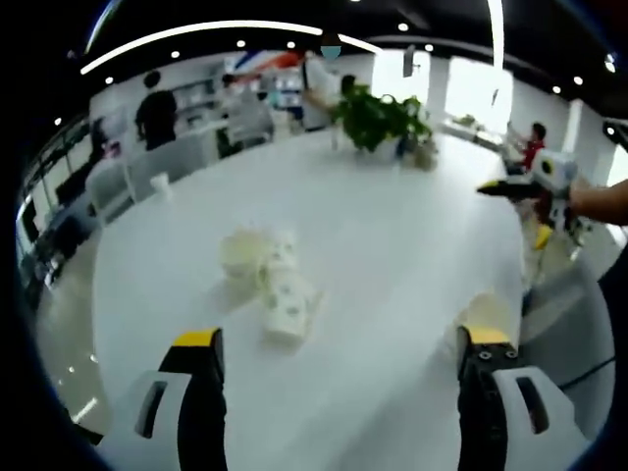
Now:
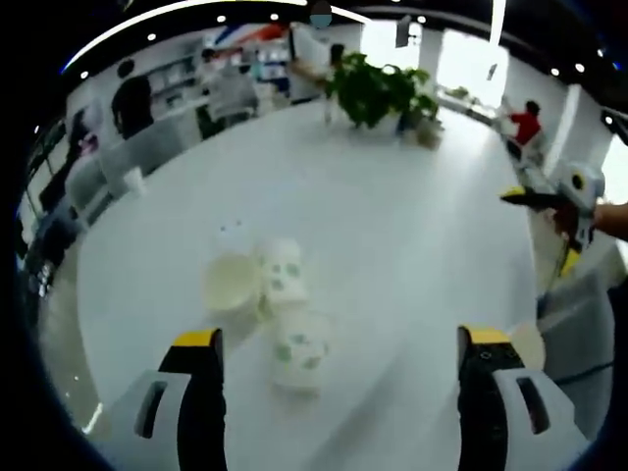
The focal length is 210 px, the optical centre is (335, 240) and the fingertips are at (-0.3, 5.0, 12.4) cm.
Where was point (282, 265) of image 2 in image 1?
[283, 245]
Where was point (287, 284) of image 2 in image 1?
[285, 258]
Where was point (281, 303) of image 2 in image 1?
[278, 271]
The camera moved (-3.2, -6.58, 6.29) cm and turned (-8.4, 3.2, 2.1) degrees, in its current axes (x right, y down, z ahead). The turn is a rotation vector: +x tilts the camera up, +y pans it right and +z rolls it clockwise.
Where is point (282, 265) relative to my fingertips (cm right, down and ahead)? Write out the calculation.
Match in image 1: (283, 245)
Lens distortion: small
Without the rotation = (283, 245) rotated by (8.4, -3.2, -2.1) degrees = (270, 216)
Shift in y = 216 - 265 = -49 px
Pixels from centre = 216 - 240 = -24 px
Depth = (focal length · move down - pixels from centre · move ahead) / shift = (210 · (-6.58) - (-24) · 6.29) / (-49) = (-1381.8 - (-150.96)) / (-49) = -1230.84 / (-49) = 25.1 cm
Right of the camera ≈ -6.6 cm
Down from the camera ≈ 3.0 cm
From the fingertips = (right, down, depth) - fingertips = (-6.6, 3.0, 25.1) - (-0.3, 5.0, 12.4) = (-6.3, -2.0, 12.7) cm
Between the fingers? no
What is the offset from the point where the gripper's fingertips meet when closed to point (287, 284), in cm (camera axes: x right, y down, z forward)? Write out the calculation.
Match in image 1: (285, 258)
Lens distortion: small
Without the rotation = (285, 258) rotated by (8.4, -3.2, -2.1) degrees = (273, 229)
Shift in y = 229 - 284 = -55 px
Pixels from centre = 229 - 240 = -11 px
Depth = (focal length · move down - pixels from centre · move ahead) / shift = (210 · (-6.58) - (-11) · 6.29) / (-55) = (-1381.8 - (-69.19)) / (-55) = -1312.61 / (-55) = 23.9 cm
Right of the camera ≈ -5.7 cm
Down from the camera ≈ 5.1 cm
From the fingertips = (right, down, depth) - fingertips = (-5.7, 5.1, 23.9) - (-0.3, 5.0, 12.4) = (-5.4, 0.1, 11.5) cm
Between the fingers? no
